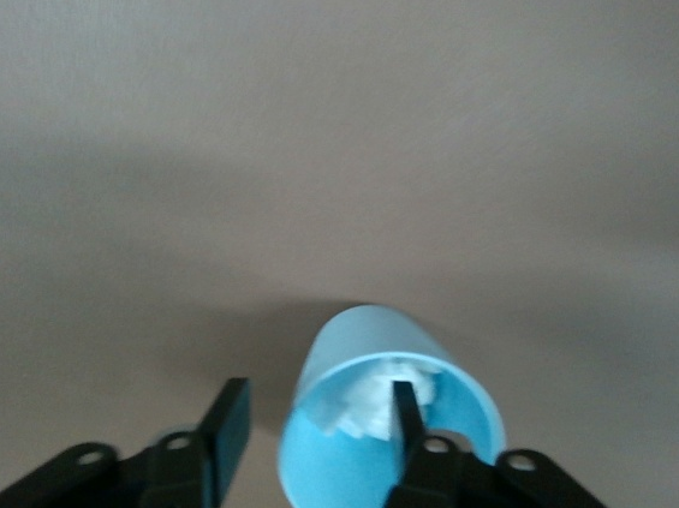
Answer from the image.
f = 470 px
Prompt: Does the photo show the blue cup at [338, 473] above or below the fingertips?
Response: below

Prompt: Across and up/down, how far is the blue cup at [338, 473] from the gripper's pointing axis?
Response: 0.01 m right; 0.03 m down

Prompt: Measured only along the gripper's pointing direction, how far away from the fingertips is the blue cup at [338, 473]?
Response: approximately 0.01 m

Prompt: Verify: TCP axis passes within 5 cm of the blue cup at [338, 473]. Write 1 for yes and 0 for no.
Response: 1

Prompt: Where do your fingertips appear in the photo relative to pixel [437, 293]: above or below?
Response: below

